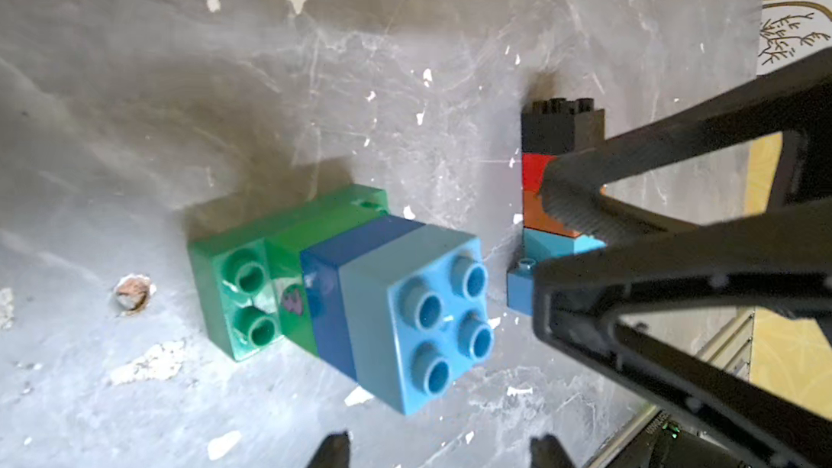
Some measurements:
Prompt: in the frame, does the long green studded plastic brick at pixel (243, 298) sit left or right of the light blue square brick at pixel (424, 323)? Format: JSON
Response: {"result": "left"}

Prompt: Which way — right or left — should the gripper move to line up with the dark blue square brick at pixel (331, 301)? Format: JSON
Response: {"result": "left"}

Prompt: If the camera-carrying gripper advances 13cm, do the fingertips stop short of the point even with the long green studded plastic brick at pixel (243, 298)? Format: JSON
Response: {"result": false}

